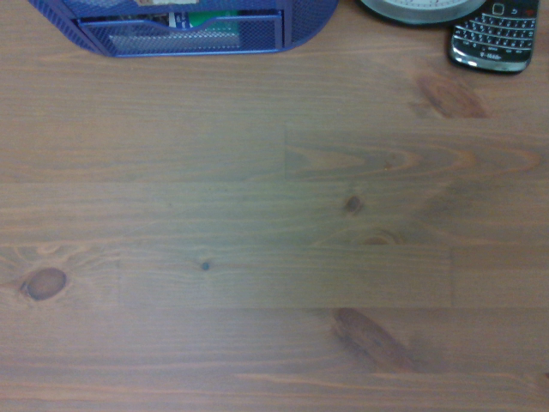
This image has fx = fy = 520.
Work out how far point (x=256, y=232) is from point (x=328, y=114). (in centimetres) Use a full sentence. In the real scene, point (x=256, y=232) and point (x=328, y=114) are separated by 10.7 centimetres, point to point.
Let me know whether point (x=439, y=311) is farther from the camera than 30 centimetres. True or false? true
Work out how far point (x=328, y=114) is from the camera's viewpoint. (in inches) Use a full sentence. Point (x=328, y=114) is at a depth of 15.9 inches.
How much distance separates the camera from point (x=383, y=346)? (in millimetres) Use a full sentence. The range from the camera to point (x=383, y=346) is 387 millimetres.
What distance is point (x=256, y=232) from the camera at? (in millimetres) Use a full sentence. Point (x=256, y=232) is at a depth of 398 millimetres.
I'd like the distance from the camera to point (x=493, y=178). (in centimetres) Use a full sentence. The depth of point (x=493, y=178) is 39.7 centimetres.
